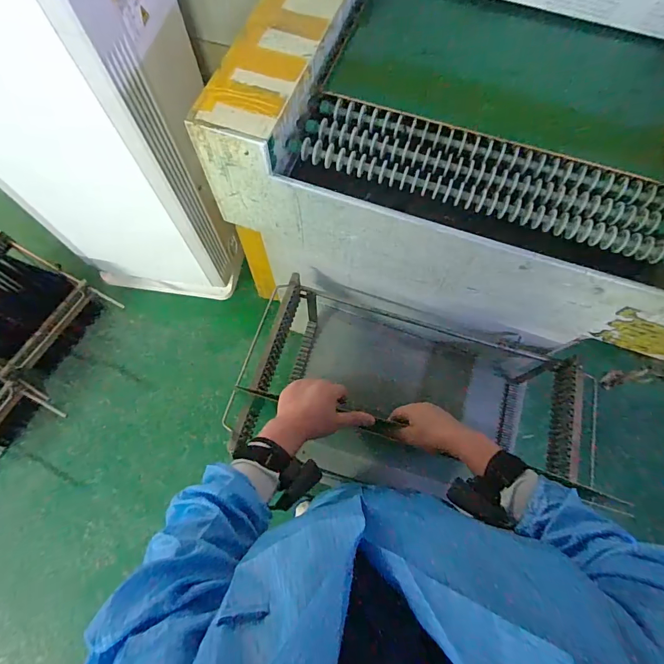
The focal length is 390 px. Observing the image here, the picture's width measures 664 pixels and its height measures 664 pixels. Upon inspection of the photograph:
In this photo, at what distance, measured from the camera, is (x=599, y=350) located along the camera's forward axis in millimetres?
1075

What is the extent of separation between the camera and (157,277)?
1.753m

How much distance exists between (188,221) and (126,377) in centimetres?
81.6

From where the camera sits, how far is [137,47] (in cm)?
82.6

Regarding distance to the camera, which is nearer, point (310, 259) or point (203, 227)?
point (310, 259)

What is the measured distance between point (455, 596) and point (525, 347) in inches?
25.33

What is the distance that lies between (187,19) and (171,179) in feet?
1.392

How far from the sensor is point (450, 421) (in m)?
0.601

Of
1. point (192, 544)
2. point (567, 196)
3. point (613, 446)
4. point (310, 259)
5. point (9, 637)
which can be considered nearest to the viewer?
point (192, 544)

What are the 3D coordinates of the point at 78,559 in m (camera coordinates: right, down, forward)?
(-0.935, 0.839, 1.449)

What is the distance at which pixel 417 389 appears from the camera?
1.168m

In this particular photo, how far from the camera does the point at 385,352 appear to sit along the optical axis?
1.215 m

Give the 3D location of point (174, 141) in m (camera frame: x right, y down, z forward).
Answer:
(-0.408, -0.494, 1.018)

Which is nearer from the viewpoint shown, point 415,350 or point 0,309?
point 415,350

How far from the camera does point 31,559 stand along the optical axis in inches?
57.76

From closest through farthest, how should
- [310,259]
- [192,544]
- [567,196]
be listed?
[192,544] → [567,196] → [310,259]

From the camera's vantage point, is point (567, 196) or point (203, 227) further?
point (203, 227)

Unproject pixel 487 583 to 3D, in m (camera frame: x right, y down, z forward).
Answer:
(0.168, 0.272, 0.425)

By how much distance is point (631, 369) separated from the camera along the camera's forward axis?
1.012 m

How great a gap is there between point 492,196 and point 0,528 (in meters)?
2.038

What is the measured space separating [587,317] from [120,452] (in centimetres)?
163.0

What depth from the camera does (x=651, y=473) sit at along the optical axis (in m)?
1.072

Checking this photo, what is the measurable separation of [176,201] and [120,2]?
45.5 centimetres
